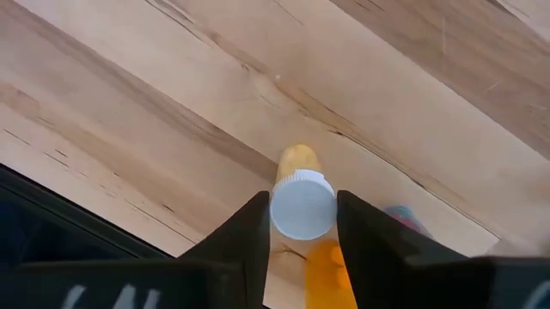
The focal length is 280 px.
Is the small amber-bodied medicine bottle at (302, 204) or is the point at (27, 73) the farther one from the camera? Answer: the point at (27, 73)
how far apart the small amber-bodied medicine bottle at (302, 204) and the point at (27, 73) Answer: ~7.0 in
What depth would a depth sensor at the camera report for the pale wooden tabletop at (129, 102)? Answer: ~6.4 in
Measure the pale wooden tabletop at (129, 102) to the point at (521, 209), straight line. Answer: ~9.7 in
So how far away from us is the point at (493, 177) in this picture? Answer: ~6.5 in
